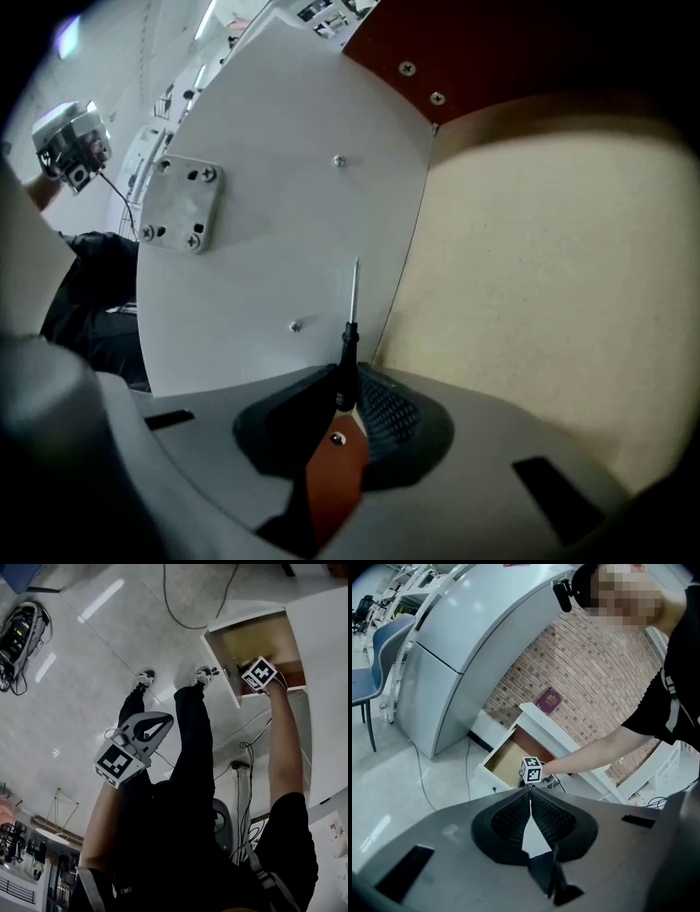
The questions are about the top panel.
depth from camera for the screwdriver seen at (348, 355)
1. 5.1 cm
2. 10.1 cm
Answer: 2
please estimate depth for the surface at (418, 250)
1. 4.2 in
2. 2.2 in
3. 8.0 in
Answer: 1
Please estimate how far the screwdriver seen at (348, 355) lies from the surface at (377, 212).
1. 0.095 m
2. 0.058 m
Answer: 1
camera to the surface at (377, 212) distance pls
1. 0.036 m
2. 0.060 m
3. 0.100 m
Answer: 3
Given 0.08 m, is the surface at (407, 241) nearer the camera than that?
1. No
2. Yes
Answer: 1
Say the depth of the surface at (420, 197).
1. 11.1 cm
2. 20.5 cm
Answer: 1
